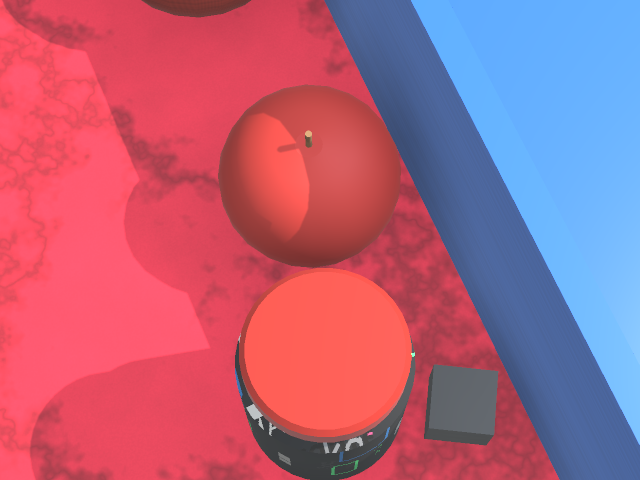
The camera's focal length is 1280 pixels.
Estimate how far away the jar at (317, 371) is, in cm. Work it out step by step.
True size ~ 6.1 cm
Endpoints: (237, 345), (407, 401)
Size in the image = sqrt((407 - 237)**2 + (401 - 345)**2) = 179 px
Distance from the camera = focal length * true size / size in the image = 1280 * 6.1 / 179 = 43.6 cm
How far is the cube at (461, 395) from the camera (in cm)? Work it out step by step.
True size ~ 2.9 cm
Endpoints: (457, 441), (465, 368)
Size in the image = sqrt((465 - 457)**2 + (441 - 368)**2) = 73 px
Distance from the camera = focal length * true size / size in the image = 1280 * 2.9 / 73 = 50.8 cm
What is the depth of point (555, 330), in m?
0.419
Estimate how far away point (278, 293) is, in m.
0.420
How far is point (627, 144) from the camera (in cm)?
53.7
